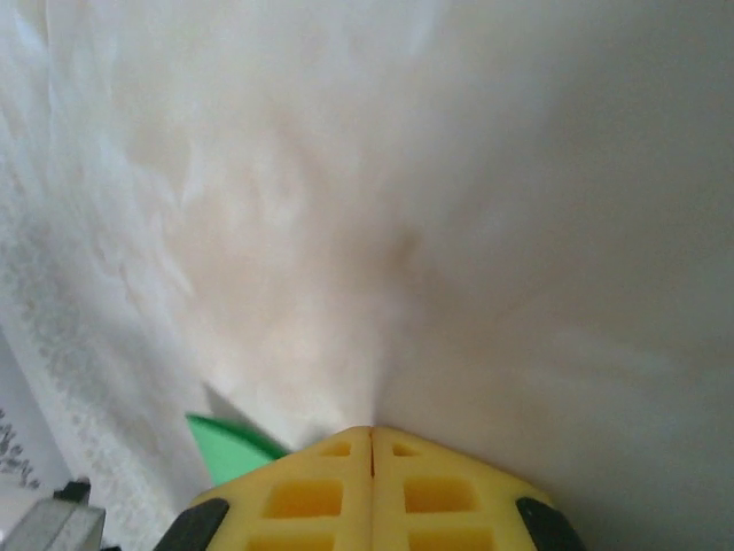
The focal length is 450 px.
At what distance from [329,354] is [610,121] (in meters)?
0.067

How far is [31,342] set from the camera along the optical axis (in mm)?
431

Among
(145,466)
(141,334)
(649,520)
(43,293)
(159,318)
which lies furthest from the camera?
(43,293)

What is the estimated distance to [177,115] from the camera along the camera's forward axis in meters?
0.102

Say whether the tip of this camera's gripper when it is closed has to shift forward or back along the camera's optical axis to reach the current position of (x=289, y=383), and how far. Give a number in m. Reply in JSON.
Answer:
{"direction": "forward", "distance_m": 0.018}

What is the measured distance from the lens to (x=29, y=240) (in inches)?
10.47

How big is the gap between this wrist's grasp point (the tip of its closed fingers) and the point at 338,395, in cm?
1.3

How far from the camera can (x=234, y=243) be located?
10.5 cm

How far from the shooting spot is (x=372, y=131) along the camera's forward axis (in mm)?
67

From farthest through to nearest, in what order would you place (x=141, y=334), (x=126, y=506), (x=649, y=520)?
1. (x=126, y=506)
2. (x=141, y=334)
3. (x=649, y=520)

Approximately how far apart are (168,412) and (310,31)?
6.90 inches

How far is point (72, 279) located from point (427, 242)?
224mm

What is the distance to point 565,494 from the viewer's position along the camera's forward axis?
0.066 m

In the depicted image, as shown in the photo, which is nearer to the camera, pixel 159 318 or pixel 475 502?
pixel 475 502

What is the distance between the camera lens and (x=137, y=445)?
10.41 inches

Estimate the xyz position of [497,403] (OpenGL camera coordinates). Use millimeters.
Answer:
(20, -19, -69)

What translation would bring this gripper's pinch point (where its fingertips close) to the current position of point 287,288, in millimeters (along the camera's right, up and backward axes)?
(-18, 34, -4)

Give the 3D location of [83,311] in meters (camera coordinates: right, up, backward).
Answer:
(-0.149, -0.016, -0.235)

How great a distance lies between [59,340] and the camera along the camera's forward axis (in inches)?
12.55

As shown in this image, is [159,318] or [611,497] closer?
[611,497]

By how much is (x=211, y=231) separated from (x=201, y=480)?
136 millimetres

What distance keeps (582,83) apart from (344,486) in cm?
6.2

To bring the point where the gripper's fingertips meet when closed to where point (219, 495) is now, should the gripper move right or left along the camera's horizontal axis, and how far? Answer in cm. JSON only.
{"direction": "left", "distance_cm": 2.2}

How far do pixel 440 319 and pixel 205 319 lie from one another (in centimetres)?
8.5

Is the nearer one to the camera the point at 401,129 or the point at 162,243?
the point at 401,129

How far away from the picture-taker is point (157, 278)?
14.5cm

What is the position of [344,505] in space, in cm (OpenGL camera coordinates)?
(-0.3, -3.1, -6.3)
